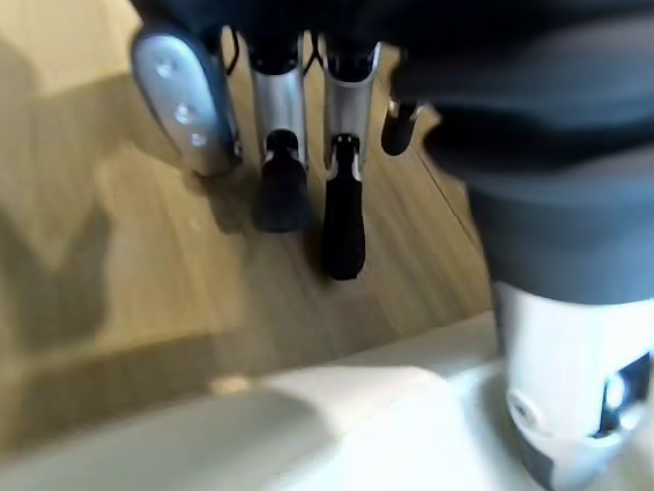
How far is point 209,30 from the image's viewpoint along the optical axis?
0.314 ft

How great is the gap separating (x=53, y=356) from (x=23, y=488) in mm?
80

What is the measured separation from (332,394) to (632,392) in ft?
0.260

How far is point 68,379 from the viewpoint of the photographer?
166 mm

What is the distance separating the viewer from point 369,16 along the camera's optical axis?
0.208 feet

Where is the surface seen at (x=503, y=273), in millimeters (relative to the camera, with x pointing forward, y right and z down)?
(78, 38, 6)

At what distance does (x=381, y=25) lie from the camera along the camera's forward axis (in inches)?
2.50

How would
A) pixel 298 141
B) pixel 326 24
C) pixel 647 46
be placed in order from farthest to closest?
pixel 298 141
pixel 326 24
pixel 647 46

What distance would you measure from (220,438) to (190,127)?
0.342 ft

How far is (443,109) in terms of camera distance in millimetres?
66

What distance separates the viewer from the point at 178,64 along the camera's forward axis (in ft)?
0.320

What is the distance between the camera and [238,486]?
9.7 cm

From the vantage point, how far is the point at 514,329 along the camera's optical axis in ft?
0.272

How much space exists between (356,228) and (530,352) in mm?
124

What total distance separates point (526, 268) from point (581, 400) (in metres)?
0.036

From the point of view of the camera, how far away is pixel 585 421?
0.084m

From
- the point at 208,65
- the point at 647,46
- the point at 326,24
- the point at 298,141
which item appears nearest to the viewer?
the point at 647,46

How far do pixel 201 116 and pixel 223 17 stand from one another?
0.050m

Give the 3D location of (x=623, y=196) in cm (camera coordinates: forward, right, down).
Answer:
(5.6, 4.5, -0.7)

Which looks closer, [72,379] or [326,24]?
[326,24]

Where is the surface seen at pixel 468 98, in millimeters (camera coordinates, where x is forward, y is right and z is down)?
(59, 23, -23)

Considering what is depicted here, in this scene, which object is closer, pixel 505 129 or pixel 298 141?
pixel 505 129

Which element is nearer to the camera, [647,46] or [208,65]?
[647,46]
